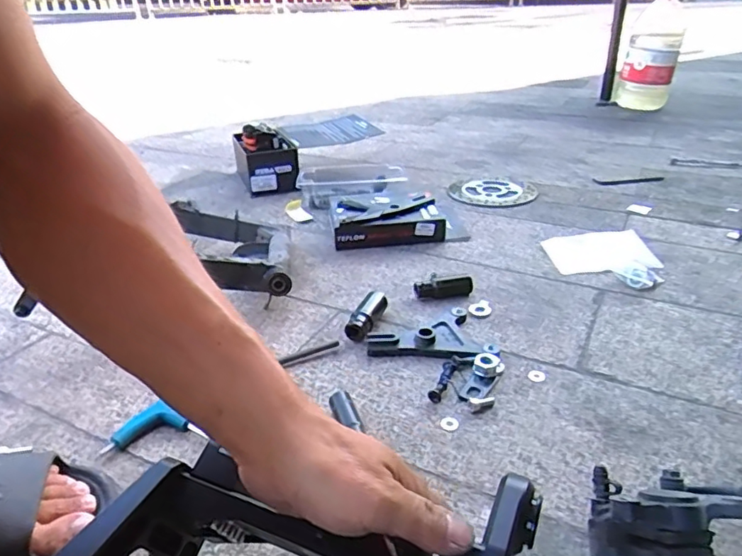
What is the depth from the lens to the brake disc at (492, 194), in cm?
108.3
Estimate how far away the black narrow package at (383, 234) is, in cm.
87.4
